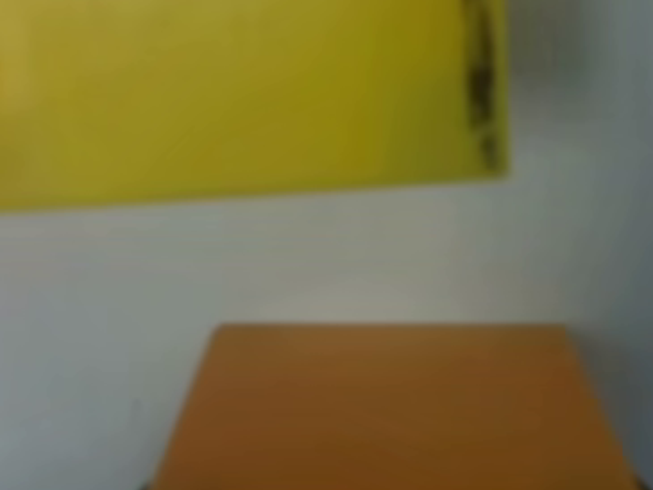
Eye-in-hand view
farther from lens, the spot at (47, 236) or the spot at (99, 109) = the spot at (47, 236)
the spot at (296, 367) → the spot at (11, 170) length = 40 millimeters
the spot at (296, 367) depth estimate = 111 millimeters
